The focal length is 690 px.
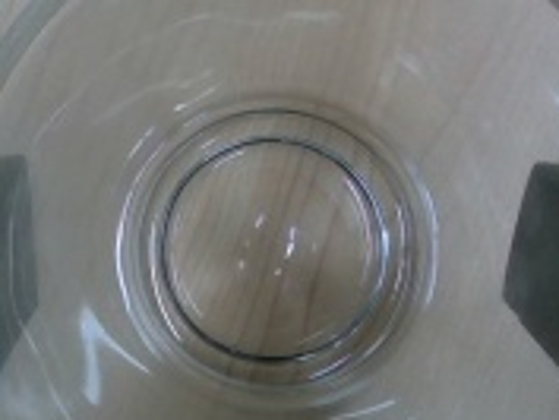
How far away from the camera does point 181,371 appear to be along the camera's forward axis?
5.51 inches

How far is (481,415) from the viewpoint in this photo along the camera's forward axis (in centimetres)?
13.6

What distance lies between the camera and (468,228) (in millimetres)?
136

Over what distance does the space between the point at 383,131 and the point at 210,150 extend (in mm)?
35

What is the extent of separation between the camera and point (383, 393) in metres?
0.140

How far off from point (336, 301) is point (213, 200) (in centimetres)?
3.2

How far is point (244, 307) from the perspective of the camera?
141 millimetres

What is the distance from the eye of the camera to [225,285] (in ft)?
0.463

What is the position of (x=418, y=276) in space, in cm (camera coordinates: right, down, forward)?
(2.7, 1.3, 14.0)

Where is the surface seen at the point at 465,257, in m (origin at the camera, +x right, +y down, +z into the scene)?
(0.036, 0.009, 0.137)

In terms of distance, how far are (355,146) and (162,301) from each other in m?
0.050

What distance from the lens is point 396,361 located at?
0.140 m

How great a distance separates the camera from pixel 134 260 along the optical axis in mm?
140

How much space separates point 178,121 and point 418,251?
5.4 centimetres

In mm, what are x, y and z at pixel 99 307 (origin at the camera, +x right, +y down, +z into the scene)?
(-37, 20, 139)

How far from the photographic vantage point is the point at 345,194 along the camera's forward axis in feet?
0.466
